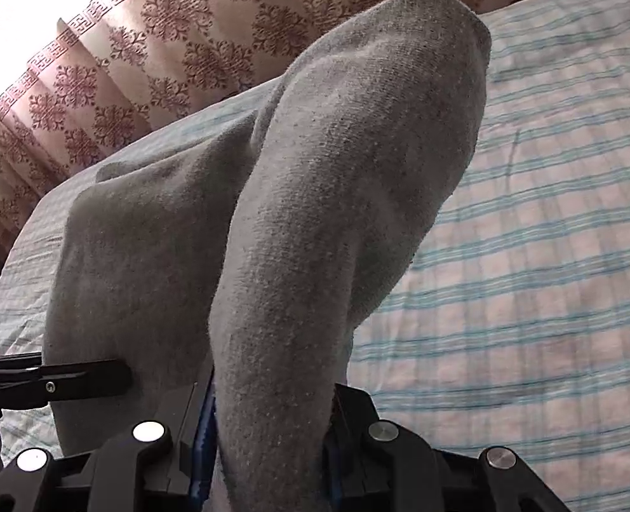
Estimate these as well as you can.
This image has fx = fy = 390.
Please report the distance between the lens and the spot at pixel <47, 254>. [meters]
0.61 m
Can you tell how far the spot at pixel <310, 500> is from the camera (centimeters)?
7 cm
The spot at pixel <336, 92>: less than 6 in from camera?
yep
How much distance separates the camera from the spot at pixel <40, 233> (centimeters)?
68 cm
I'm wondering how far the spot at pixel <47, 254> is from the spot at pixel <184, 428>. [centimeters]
71 cm
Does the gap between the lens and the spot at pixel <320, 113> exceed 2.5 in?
yep
